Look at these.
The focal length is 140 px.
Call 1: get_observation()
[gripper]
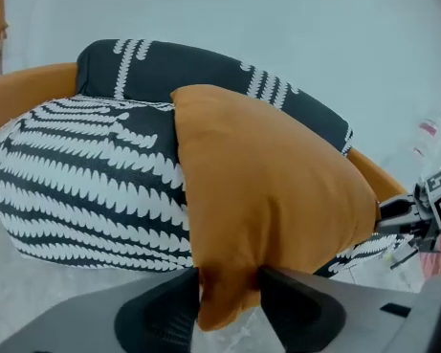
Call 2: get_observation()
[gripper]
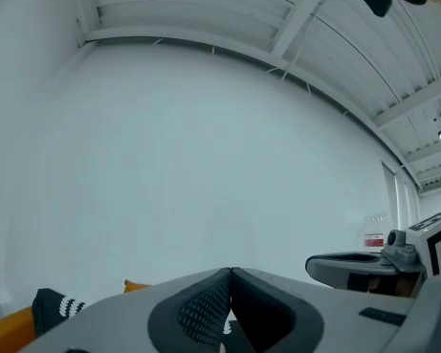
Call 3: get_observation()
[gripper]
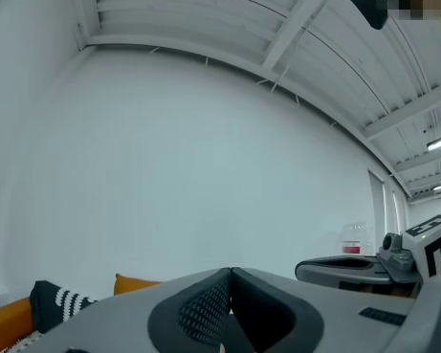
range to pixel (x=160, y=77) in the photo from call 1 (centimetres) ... 56.6
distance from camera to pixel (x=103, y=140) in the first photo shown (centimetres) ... 22.4
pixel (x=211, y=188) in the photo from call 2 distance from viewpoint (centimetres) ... 80.4
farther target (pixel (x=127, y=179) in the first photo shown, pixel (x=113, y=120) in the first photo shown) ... pixel (x=113, y=120) in the first photo shown
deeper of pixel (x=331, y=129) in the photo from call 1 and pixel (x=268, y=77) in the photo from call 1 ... pixel (x=331, y=129) in the photo from call 1
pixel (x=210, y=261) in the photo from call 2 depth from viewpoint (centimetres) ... 66.5
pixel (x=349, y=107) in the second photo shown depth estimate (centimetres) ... 149.6
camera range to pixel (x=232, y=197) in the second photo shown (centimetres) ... 81.4
